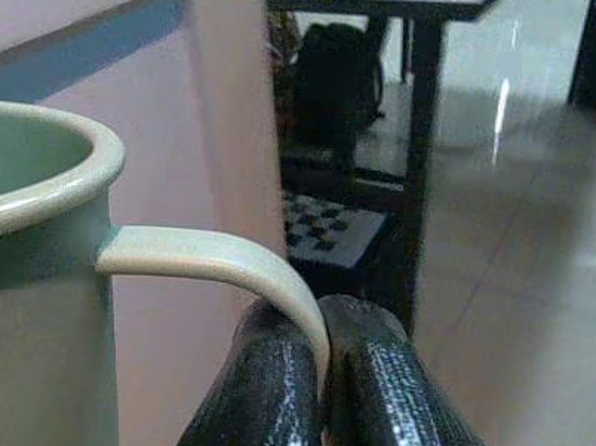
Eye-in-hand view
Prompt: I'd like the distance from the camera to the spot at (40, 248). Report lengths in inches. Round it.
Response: 3

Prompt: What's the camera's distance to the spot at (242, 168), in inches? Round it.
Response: 23

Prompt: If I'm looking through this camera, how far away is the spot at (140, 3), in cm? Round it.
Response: 43

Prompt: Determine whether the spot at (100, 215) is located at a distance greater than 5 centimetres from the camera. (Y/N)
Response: Y

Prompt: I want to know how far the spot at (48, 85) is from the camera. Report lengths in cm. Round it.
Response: 38

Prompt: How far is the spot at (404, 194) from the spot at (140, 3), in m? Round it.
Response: 0.41

